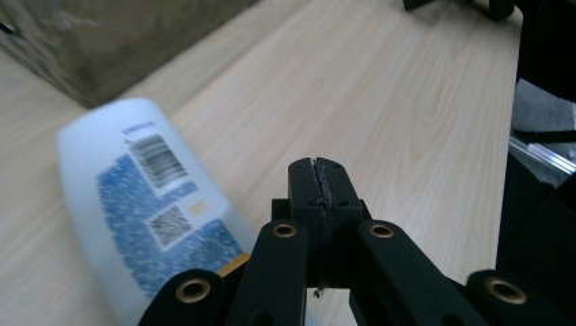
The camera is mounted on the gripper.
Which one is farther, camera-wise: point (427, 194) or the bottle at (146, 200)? point (427, 194)
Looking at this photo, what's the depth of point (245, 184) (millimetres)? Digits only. 173
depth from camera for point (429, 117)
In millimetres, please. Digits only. 241
